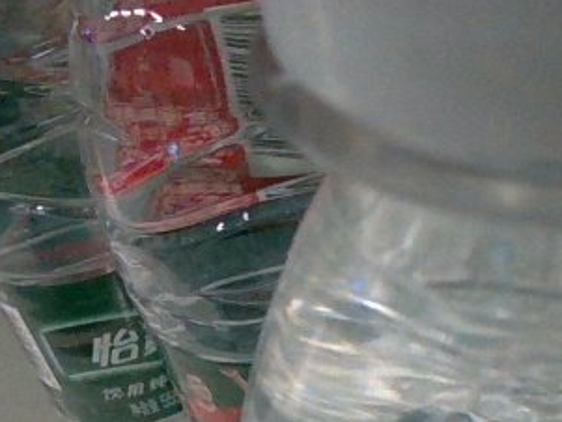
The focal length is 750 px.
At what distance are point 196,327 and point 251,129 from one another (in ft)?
0.147

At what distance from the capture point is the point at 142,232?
147mm

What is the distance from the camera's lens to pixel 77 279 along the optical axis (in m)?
0.189

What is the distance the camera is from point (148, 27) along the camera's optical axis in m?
0.132

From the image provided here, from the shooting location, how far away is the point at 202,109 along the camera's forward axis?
131 millimetres

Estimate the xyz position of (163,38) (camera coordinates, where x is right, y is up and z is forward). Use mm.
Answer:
(-19, 28, 131)

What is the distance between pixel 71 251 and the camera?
18.6cm

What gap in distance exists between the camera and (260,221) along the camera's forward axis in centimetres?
13.7

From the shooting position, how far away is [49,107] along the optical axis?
0.171 meters

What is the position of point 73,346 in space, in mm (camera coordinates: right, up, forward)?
(-52, -35, 200)

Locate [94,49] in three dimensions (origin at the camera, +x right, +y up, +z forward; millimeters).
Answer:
(-31, 28, 140)

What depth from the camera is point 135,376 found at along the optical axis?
0.206 m

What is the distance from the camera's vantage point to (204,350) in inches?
6.08
